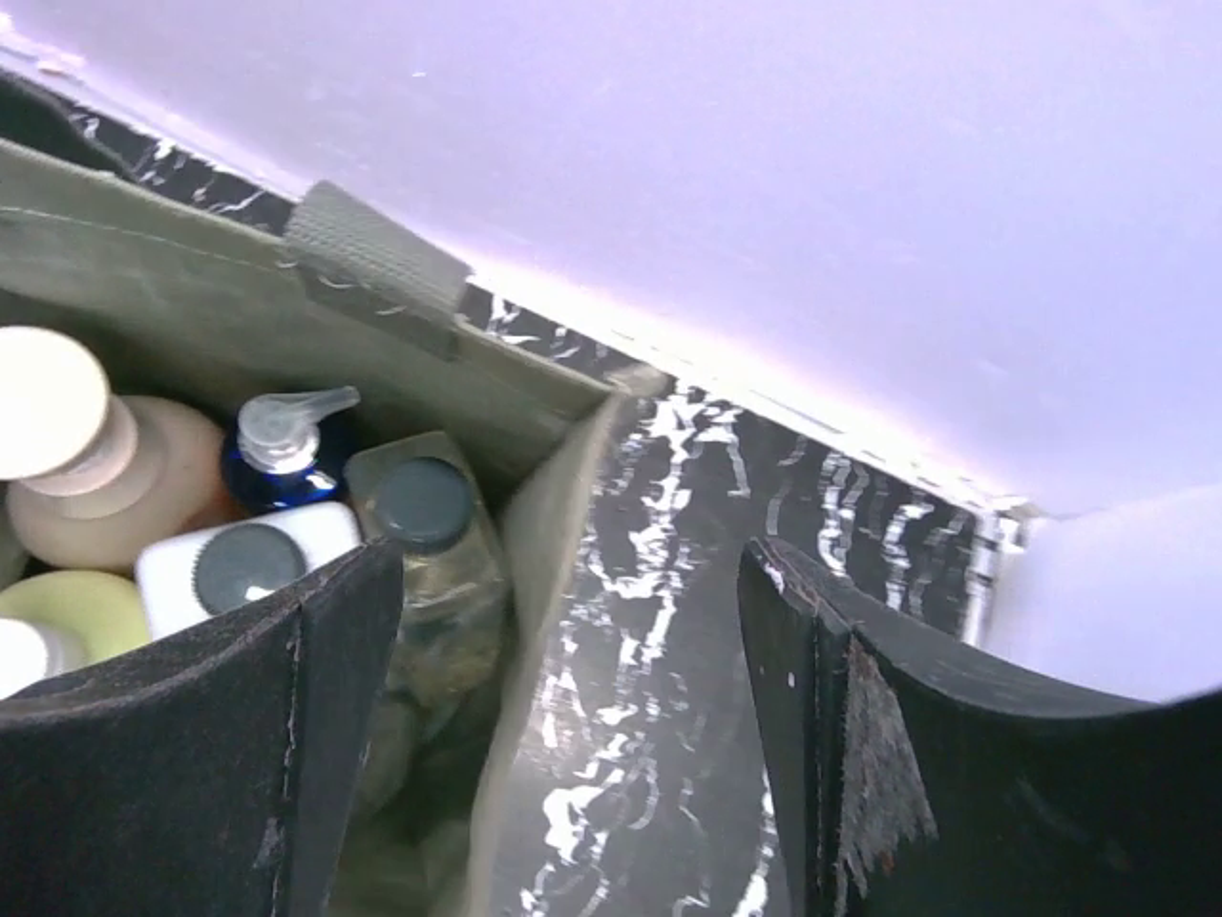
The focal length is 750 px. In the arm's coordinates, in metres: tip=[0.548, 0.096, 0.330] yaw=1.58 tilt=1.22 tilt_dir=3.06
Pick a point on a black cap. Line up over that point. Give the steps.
Black cap: pixel (424, 522)
Where the gripper would land: (488, 627)
Gap right in the picture: about -0.026 m
Gap up in the picture: about 0.038 m
Picture right, in the arm's axes = (cos(yaw), sin(yaw)) = (cos(1.58), sin(1.58)) = (-0.009, 1.000)
Picture up, in the arm's axes = (-sin(yaw), cos(yaw)) = (-1.000, -0.009)
Move = gap right * picture right + gap up * picture up = -0.026 * (-0.009, 1.000) + 0.038 * (-1.000, -0.009) = (-0.038, -0.026) m
Goal = tip + move = (0.548, 0.096) + (-0.038, -0.026) = (0.510, 0.070) m
Distance to move = sqrt((-0.038)^2 + (-0.026)^2) = 0.046 m
Lined up before the move (within 0.02 m)? 0.046 >= 0.02, so no
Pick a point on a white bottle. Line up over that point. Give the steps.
White bottle: pixel (245, 566)
Where the gripper would land: (488, 627)
Gap right in the picture: about -0.084 m
Gap up in the picture: about 0.017 m
Picture right, in the arm's axes = (cos(yaw), sin(yaw)) = (cos(1.58), sin(1.58)) = (-0.009, 1.000)
Picture up, in the arm's axes = (-sin(yaw), cos(yaw)) = (-1.000, -0.009)
Move = gap right * picture right + gap up * picture up = -0.084 * (-0.009, 1.000) + 0.017 * (-1.000, -0.009) = (-0.016, -0.084) m
Goal = tip + move = (0.548, 0.096) + (-0.016, -0.084) = (0.532, 0.012) m
Distance to move = sqrt((-0.016)^2 + (-0.084)^2) = 0.086 m
Lined up before the move (within 0.02 m)? 0.086 >= 0.02, so no
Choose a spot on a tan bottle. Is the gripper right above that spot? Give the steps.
Tan bottle: pixel (121, 484)
Where the gripper would land: (488, 627)
Gap right in the picture: about -0.134 m
Gap up in the picture: about 0.049 m
Picture right, in the arm's axes = (cos(yaw), sin(yaw)) = (cos(1.58), sin(1.58)) = (-0.009, 1.000)
Picture up, in the arm's axes = (-sin(yaw), cos(yaw)) = (-1.000, -0.009)
Move = gap right * picture right + gap up * picture up = -0.134 * (-0.009, 1.000) + 0.049 * (-1.000, -0.009) = (-0.048, -0.134) m
Goal = tip + move = (0.548, 0.096) + (-0.048, -0.134) = (0.500, -0.038) m
Distance to move = sqrt((-0.048)^2 + (-0.134)^2) = 0.142 m
Lined up (within 0.02 m)? 0.142 >= 0.02, so no
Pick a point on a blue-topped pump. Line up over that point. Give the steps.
Blue-topped pump: pixel (289, 453)
Where the gripper would land: (488, 627)
Gap right in the picture: about -0.076 m
Gap up in the picture: about 0.063 m
Picture right, in the arm's axes = (cos(yaw), sin(yaw)) = (cos(1.58), sin(1.58)) = (-0.009, 1.000)
Picture up, in the arm's axes = (-sin(yaw), cos(yaw)) = (-1.000, -0.009)
Move = gap right * picture right + gap up * picture up = -0.076 * (-0.009, 1.000) + 0.063 * (-1.000, -0.009) = (-0.062, -0.077) m
Goal = tip + move = (0.548, 0.096) + (-0.062, -0.077) = (0.486, 0.019) m
Distance to move = sqrt((-0.062)^2 + (-0.077)^2) = 0.099 m
Lined up before the move (within 0.02 m)? 0.099 >= 0.02, so no
